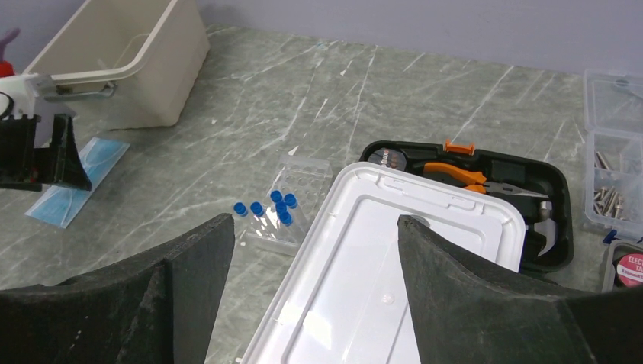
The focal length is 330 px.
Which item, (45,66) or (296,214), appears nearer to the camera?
(296,214)

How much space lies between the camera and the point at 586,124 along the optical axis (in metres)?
0.428

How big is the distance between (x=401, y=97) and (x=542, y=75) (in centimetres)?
22.7

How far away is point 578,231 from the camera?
38.1 cm

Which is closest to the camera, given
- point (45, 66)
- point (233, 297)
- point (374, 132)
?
point (233, 297)

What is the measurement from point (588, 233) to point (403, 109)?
29.7cm

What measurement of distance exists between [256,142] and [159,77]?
201 millimetres

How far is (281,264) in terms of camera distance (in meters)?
0.429

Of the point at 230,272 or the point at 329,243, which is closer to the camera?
the point at 329,243

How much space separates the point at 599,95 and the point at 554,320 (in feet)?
1.928

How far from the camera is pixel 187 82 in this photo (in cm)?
64.3

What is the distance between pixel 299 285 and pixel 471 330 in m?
0.313

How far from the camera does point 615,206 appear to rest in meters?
0.373

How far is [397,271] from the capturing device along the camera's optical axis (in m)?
0.360

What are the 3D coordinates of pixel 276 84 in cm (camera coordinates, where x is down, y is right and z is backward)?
(-18.5, -8.5, -62.8)

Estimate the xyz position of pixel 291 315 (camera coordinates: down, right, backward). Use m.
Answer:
(0.142, -0.032, -0.353)

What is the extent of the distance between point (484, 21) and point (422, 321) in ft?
1.823

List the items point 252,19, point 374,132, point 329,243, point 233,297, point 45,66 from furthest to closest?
point 252,19
point 45,66
point 374,132
point 233,297
point 329,243

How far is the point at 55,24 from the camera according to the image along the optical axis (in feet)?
2.121

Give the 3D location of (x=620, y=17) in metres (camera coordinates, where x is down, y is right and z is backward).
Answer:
(-0.221, 0.402, -0.433)

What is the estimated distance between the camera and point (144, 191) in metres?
0.542

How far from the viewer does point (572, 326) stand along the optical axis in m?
0.046

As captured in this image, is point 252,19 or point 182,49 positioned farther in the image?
point 252,19
